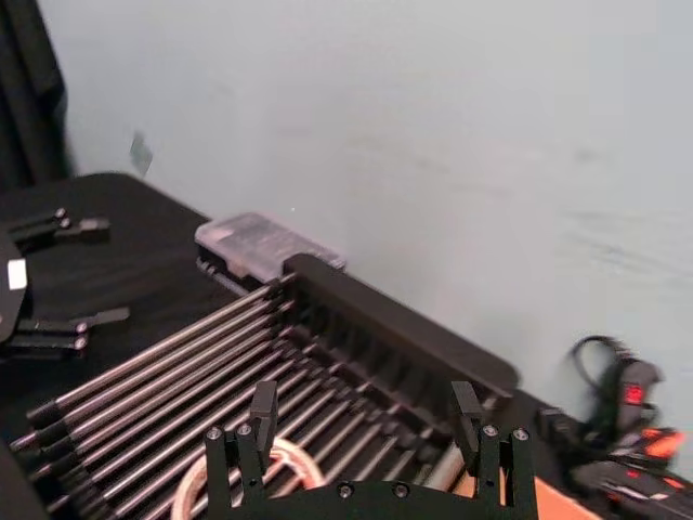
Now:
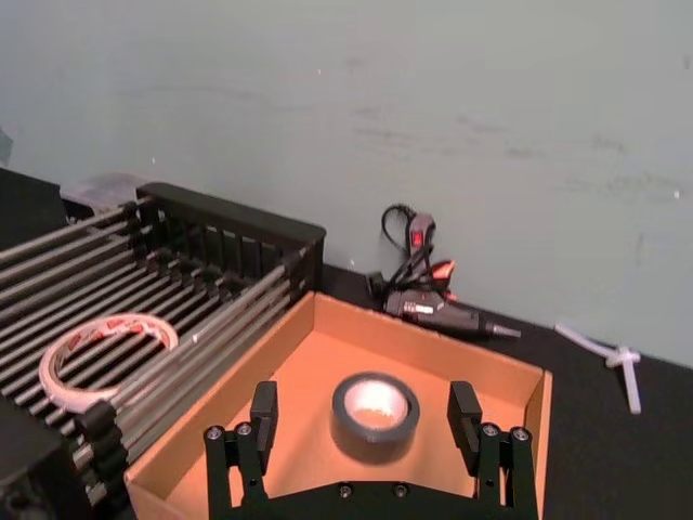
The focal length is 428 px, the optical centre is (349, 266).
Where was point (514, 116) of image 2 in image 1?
out of view
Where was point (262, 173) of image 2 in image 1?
[422, 253]
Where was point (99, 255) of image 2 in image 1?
[236, 339]
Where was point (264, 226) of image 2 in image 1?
[439, 354]
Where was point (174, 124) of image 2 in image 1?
[326, 176]
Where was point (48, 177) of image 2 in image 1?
[180, 196]
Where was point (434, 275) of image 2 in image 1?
[652, 451]
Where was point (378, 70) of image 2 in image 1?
[624, 175]
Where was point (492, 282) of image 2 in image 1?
out of view
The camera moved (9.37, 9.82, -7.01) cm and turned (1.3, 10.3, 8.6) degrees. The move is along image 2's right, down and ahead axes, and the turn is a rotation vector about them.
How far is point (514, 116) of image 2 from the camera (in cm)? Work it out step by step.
Same point in image 1: out of view, so can't triangulate
Depth by eye ≈ 34.7 cm
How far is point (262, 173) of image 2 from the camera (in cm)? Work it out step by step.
Same point in image 1: (422, 253)
Lens distortion: small
With the camera's turn undone = (422, 253) rotated by (-1.3, -10.3, -8.6) degrees = (343, 258)
Disparity in y = 258 − 173 = 85 px
Pixels from centre = 258 − 266 = -8 px
Depth = (focal length × move down − pixels from centre × move ahead) ÷ disparity = (428 × 9.82 − (-8) × (-7.01)) ÷ 85 = (4202.96 − 56.08) ÷ 85 = 4146.88 ÷ 85 = 48.8 cm
